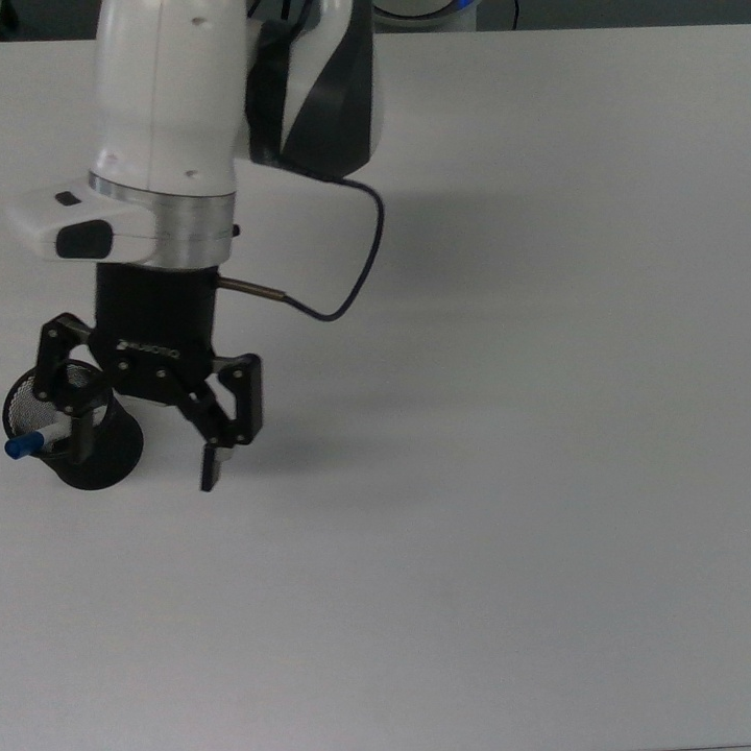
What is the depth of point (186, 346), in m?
0.61
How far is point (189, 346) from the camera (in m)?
0.61
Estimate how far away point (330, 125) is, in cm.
62.0
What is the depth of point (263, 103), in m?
0.61
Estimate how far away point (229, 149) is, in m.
0.57
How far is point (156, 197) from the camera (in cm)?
54.6
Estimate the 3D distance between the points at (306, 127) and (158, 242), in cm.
13.0
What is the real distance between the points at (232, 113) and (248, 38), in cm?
4.6
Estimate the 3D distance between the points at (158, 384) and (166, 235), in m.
0.11
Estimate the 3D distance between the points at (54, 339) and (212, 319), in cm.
10.6
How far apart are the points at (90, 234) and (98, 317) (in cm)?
7.6
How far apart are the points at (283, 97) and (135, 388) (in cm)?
21.8
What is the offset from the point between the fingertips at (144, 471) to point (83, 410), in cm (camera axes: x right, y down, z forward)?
-3.5, -4.5, -1.8
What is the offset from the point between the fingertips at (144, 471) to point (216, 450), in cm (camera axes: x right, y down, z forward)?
5.7, -1.7, -1.9
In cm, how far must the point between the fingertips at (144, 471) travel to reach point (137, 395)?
6.5
